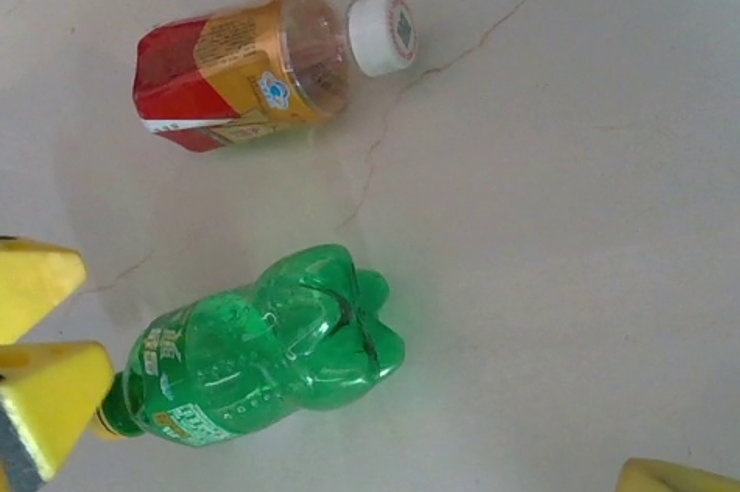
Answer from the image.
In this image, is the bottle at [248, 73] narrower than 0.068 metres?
yes
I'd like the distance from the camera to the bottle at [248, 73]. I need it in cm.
approx. 25.8 centimetres
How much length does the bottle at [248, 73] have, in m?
approx. 0.133 metres
